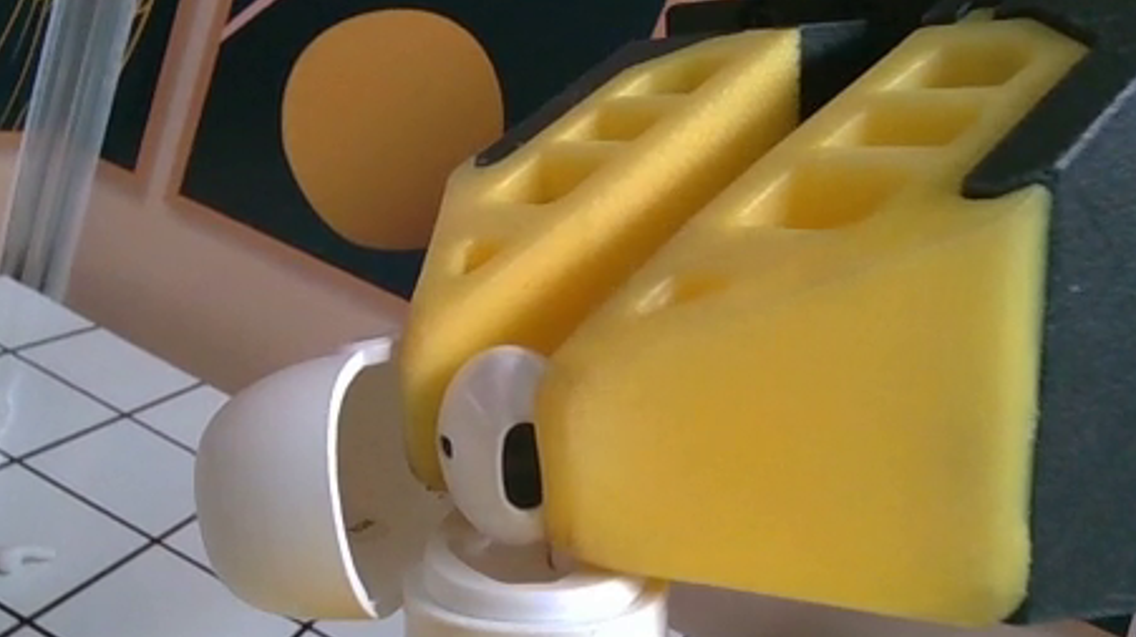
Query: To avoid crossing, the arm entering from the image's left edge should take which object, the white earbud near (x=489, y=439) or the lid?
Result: the lid
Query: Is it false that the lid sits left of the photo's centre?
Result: no
